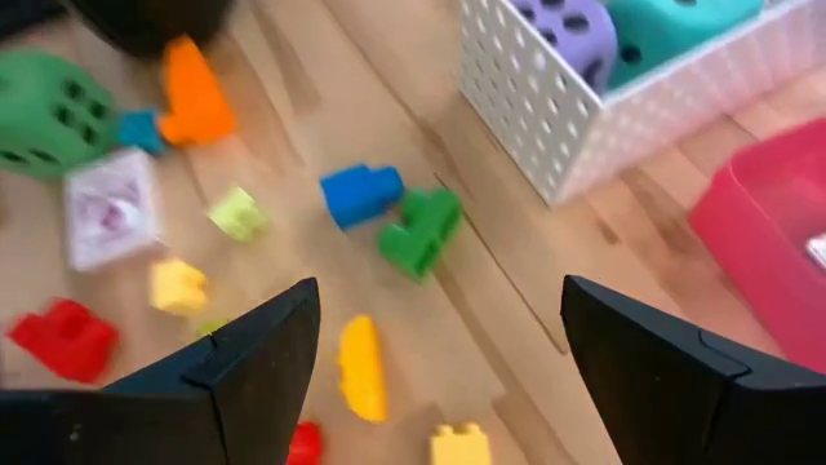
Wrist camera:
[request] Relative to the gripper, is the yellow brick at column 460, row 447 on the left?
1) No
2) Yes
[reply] 1) No
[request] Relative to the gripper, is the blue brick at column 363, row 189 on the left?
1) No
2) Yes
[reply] 2) Yes
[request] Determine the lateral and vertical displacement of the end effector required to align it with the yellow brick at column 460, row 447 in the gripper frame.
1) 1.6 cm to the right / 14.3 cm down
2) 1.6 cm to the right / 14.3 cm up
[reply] 1) 1.6 cm to the right / 14.3 cm down
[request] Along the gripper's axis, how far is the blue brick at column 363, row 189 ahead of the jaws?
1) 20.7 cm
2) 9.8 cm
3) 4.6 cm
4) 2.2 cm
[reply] 1) 20.7 cm
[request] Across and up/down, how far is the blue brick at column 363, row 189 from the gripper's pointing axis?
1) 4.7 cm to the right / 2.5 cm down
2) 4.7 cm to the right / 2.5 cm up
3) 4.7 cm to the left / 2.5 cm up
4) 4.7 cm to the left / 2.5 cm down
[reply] 4) 4.7 cm to the left / 2.5 cm down
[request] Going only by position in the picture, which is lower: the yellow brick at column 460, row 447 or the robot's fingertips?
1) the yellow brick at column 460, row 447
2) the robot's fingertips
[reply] 1) the yellow brick at column 460, row 447
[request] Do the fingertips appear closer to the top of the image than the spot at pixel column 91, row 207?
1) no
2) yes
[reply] 1) no
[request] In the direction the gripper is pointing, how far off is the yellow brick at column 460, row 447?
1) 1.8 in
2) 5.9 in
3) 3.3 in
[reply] 3) 3.3 in
